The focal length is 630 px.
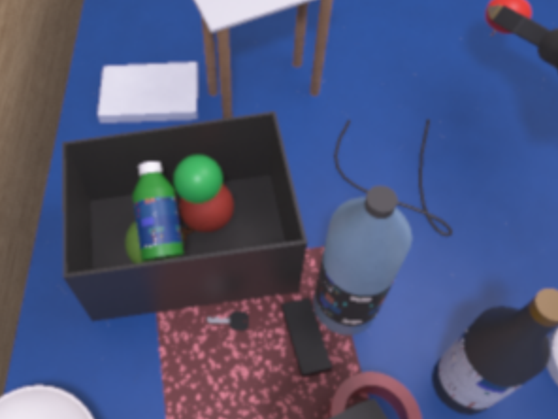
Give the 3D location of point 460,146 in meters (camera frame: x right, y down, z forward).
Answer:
(0.284, -0.107, 1.069)

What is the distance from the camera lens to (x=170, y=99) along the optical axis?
1.06 metres

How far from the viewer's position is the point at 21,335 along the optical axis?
2.925ft

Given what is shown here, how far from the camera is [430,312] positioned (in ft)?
3.09

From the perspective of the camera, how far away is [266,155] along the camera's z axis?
3.187 ft

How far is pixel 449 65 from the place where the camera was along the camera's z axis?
1.15 meters

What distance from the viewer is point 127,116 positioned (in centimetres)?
105.1

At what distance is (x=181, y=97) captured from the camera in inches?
41.97

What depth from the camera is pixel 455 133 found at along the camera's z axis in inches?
42.53

